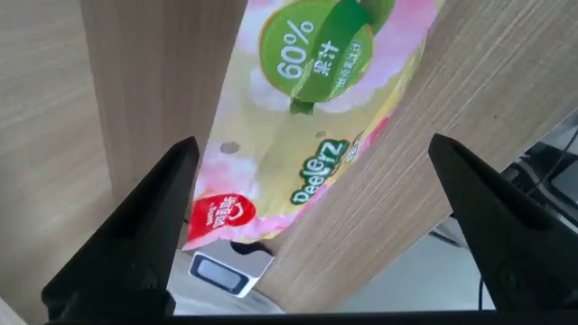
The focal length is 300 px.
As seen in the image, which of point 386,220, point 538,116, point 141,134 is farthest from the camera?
point 141,134

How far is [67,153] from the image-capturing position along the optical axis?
417 millimetres

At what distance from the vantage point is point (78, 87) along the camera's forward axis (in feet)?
1.234

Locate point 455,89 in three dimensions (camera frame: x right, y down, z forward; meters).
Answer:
(0.150, -0.063, 0.264)

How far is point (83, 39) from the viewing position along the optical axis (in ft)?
1.145

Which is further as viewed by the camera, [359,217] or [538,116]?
[359,217]

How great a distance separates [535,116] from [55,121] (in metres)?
0.525

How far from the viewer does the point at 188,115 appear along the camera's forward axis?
0.420 metres

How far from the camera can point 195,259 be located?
0.493 metres

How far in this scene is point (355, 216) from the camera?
384mm

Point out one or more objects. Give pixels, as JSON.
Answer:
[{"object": "pouch", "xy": [316, 81]}]

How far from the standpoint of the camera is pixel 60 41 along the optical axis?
32.8cm

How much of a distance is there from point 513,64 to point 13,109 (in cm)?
49.5

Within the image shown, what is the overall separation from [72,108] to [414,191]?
0.444 metres

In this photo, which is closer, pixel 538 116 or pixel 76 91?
pixel 538 116

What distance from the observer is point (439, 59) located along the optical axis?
0.257 metres

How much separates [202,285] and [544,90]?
58.5 cm

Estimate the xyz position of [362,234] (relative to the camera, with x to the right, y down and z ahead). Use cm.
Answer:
(9.9, 10.0, 39.5)
